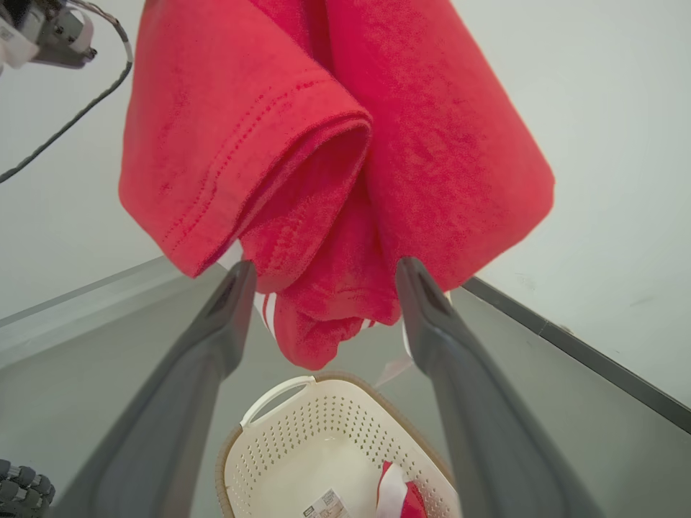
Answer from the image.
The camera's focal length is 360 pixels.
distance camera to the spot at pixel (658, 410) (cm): 63
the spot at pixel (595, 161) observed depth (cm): 59
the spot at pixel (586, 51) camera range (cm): 55
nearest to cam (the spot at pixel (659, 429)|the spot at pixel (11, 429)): spot at pixel (11, 429)
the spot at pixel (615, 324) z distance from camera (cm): 64
